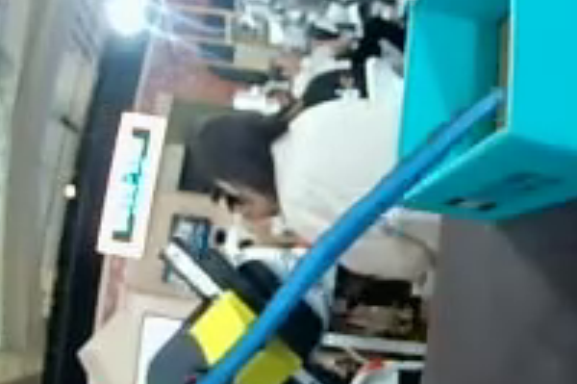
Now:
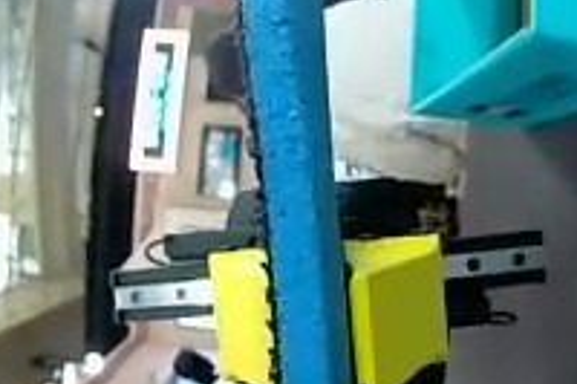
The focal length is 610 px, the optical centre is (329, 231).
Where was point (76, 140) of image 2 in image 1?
[46, 216]
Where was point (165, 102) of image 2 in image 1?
[138, 187]
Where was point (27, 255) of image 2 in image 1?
out of view
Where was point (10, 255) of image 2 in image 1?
out of view
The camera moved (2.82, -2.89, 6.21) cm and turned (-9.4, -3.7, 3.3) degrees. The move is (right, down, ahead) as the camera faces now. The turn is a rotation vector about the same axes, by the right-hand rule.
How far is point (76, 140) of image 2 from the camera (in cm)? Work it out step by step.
In image 1: (46, 216)
Lens distortion: too large to triangulate
Depth by eye: about 669.0 cm
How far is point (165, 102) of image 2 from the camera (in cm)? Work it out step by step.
In image 1: (138, 187)
Lens distortion: too large to triangulate
Depth by eye: about 671.6 cm
